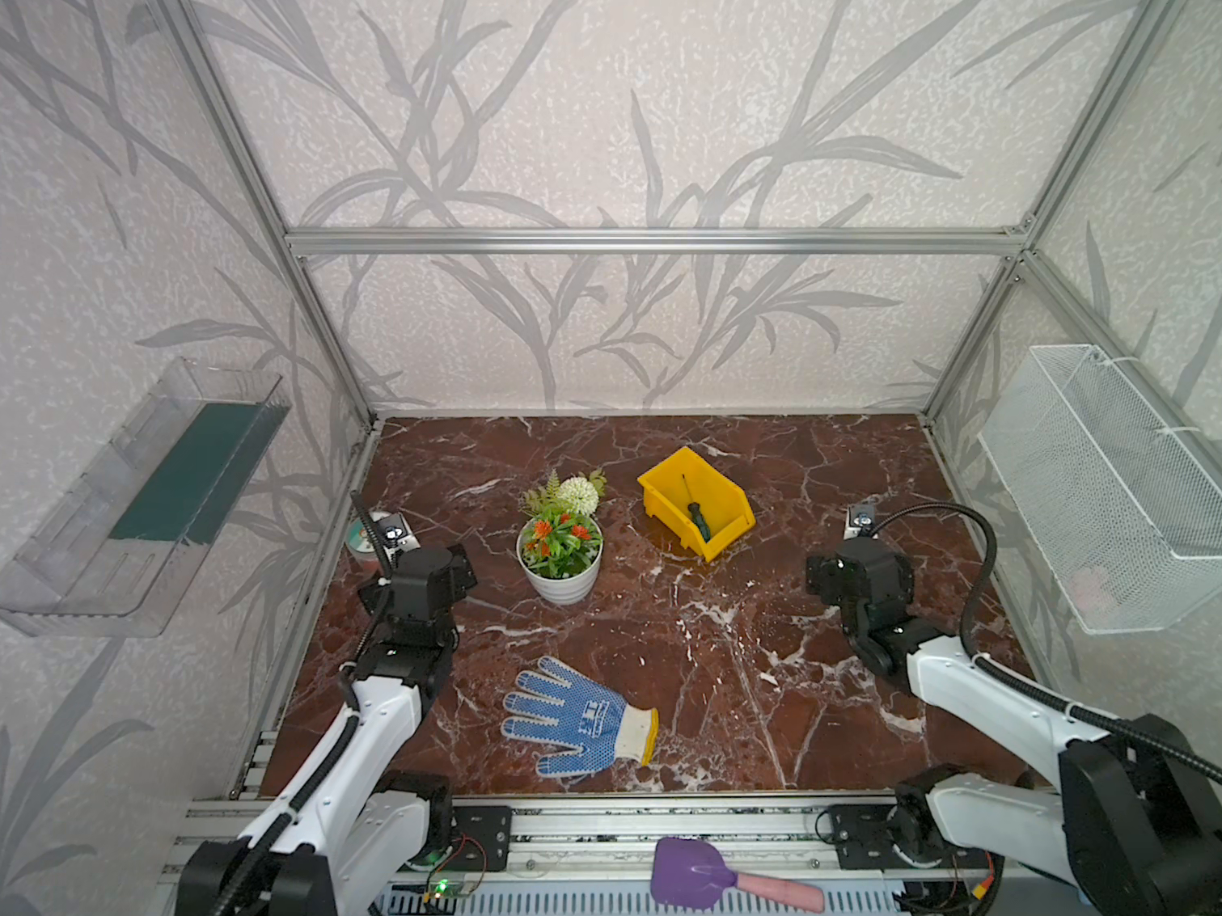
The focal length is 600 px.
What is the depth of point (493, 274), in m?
1.031
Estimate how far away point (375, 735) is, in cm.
52.3
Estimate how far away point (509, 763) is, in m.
0.814
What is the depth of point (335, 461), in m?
1.175
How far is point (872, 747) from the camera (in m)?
0.832
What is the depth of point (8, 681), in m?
0.558
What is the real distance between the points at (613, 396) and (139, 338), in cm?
77.2
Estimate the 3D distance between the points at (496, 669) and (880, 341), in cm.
91.9
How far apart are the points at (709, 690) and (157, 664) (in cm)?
72.1
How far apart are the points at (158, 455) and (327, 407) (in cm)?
42.7
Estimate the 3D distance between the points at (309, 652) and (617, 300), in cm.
77.1
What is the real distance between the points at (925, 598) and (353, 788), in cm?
86.6
